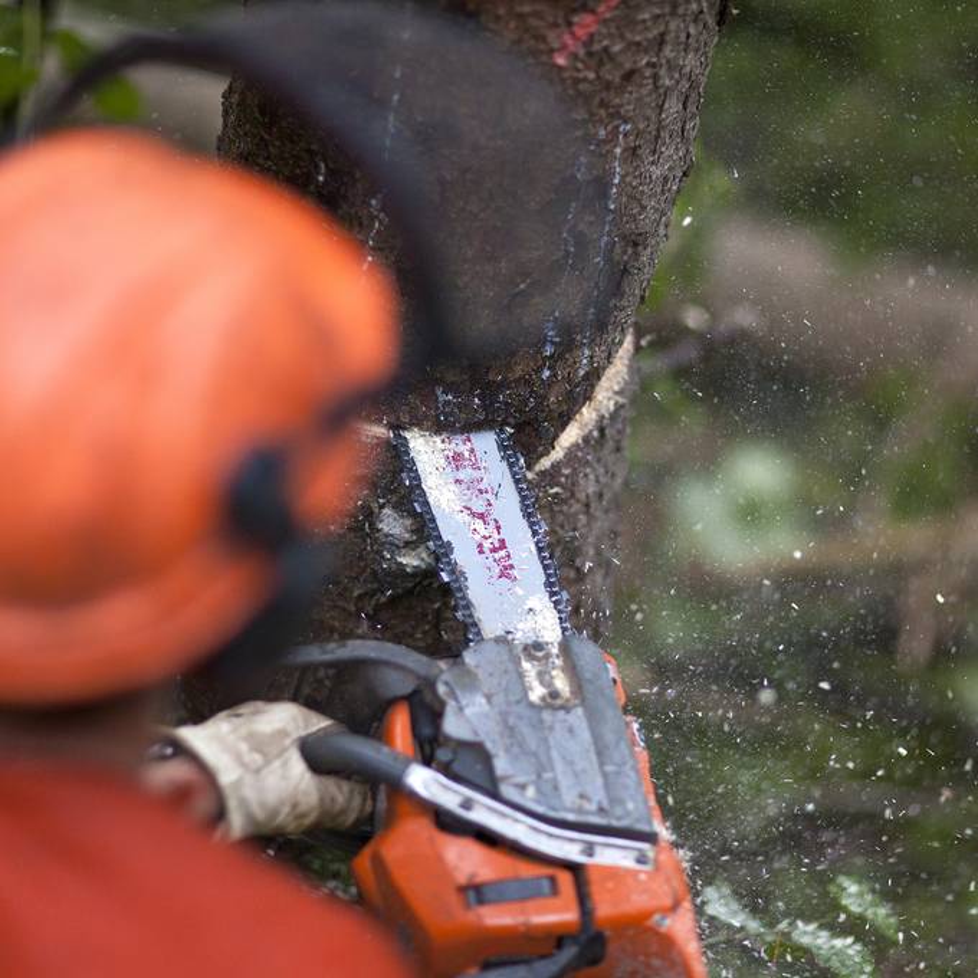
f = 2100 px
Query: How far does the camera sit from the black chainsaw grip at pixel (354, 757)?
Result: It's roughly 1.471 meters from the lens.
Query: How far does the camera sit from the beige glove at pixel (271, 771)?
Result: It's roughly 1.477 meters from the lens.
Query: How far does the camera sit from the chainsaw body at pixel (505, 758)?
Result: It's roughly 1.469 meters from the lens.
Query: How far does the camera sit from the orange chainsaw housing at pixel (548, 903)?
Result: It's roughly 1.420 meters from the lens.
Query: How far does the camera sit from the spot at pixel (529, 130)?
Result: It's roughly 1.566 meters from the lens.
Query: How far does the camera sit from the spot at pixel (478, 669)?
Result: It's roughly 1.533 meters from the lens.
